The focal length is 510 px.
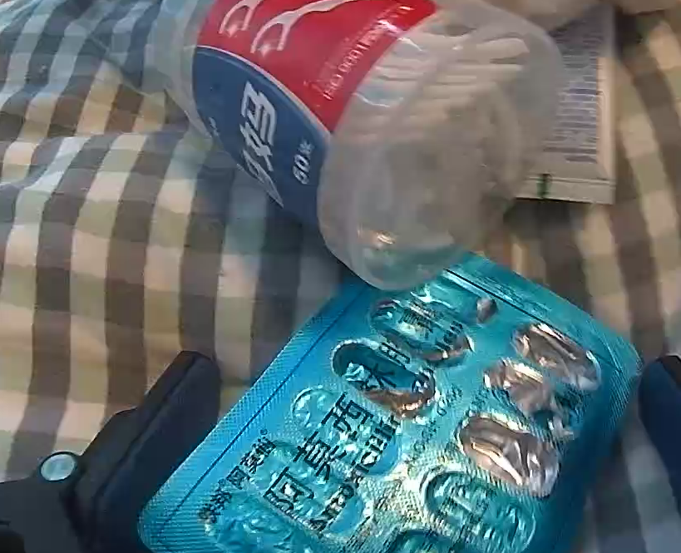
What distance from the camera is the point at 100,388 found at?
96mm

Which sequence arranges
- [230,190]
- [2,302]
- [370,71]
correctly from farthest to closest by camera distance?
[230,190], [2,302], [370,71]

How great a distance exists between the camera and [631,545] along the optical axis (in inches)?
3.17

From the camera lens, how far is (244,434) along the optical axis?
0.09 m

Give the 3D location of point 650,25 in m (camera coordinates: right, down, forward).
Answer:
(0.084, -0.068, 0.109)

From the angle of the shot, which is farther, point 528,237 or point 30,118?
point 30,118

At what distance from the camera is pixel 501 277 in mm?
105

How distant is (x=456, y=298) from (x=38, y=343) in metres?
0.09

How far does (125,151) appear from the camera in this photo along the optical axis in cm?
12.8

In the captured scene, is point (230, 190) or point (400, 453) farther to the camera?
point (230, 190)

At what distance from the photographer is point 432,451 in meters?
0.09

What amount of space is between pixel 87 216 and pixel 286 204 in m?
0.05

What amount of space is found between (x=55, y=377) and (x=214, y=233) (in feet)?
0.16

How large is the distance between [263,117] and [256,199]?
30 millimetres

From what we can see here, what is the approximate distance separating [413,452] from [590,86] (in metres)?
0.09

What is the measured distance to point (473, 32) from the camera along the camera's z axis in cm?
7.5

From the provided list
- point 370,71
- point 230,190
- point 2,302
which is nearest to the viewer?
point 370,71

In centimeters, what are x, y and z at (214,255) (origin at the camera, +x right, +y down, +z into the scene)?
(-2.8, -0.4, 11.0)

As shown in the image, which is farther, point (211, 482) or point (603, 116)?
point (603, 116)

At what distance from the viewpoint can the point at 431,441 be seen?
0.292 ft

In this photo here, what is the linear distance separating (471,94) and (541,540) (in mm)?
82

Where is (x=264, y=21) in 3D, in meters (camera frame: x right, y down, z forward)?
(-0.016, -0.047, 0.087)

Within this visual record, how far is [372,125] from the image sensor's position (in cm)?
7.7
